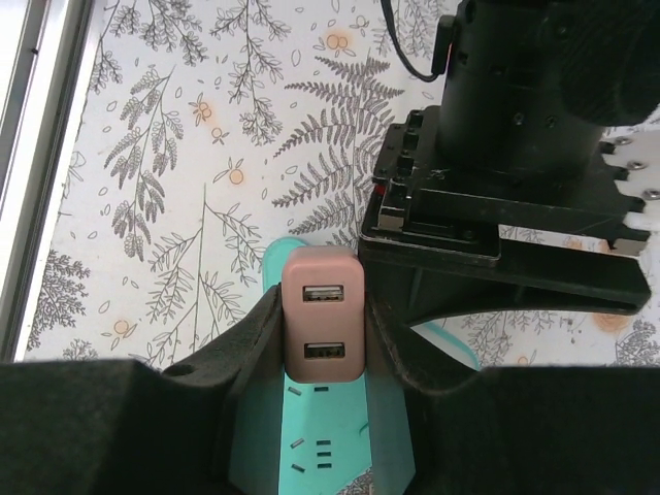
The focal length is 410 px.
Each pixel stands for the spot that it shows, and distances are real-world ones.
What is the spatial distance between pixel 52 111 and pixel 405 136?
0.627 feet

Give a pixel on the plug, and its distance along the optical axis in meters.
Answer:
[323, 328], 0.127 meters

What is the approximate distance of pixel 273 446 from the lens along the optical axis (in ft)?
0.313

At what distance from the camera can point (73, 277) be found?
8.67 inches

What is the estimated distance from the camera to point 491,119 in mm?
128

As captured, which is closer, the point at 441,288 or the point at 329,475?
the point at 441,288

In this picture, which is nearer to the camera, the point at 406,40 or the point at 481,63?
the point at 481,63

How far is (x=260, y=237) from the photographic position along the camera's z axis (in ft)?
0.802

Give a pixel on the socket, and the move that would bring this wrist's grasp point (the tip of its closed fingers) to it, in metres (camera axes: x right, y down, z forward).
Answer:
[320,441], offset (-0.005, 0.086, 0.067)

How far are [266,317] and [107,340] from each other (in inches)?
6.24

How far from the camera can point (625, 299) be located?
134 mm

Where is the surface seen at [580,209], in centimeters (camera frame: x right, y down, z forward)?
(7.9, -1.1, 12.8)

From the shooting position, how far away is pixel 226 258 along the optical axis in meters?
0.240

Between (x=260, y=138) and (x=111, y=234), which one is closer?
(x=111, y=234)

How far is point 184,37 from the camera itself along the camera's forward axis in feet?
0.772

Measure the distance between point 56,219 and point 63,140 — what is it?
4.3 centimetres

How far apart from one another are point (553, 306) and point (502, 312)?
14.2cm

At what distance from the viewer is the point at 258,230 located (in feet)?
0.801

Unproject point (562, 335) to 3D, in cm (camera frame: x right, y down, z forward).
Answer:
(16.9, 6.6, 29.6)
